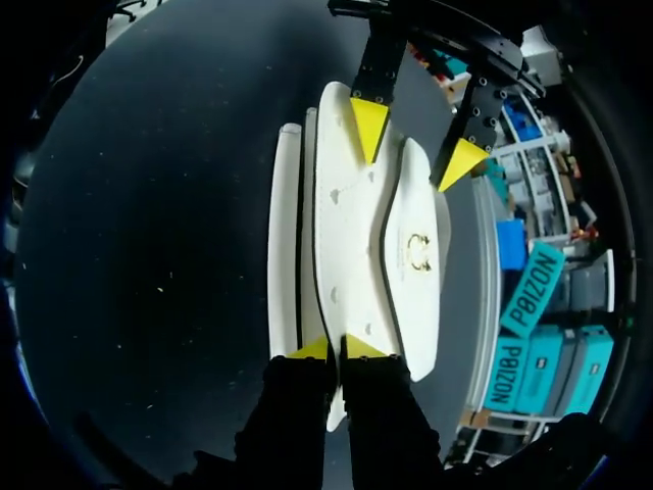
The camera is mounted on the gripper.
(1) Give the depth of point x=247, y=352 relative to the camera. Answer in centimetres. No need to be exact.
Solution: I'd say 11 centimetres.
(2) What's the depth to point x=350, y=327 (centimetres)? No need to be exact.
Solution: About 11 centimetres.
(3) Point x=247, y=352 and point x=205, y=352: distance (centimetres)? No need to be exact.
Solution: approx 3 centimetres
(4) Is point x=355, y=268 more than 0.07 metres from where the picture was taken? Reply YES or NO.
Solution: YES.
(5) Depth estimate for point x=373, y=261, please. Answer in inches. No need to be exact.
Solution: It's about 5 inches away.
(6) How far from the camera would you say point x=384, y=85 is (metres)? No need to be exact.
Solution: The depth is 0.09 metres.
